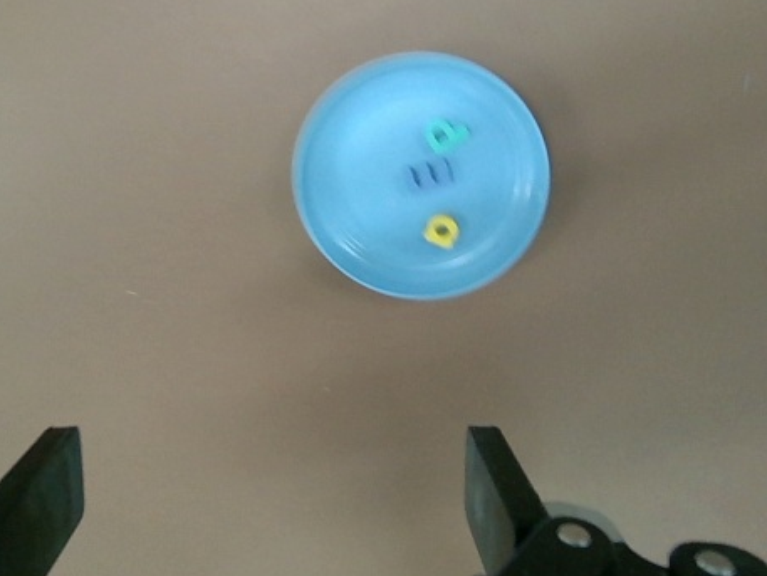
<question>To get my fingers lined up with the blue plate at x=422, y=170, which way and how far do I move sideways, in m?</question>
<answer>0.093 to the right</answer>
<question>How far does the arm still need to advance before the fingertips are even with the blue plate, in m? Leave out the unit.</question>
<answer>0.363</answer>
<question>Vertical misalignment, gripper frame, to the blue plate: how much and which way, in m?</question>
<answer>0.051 up</answer>
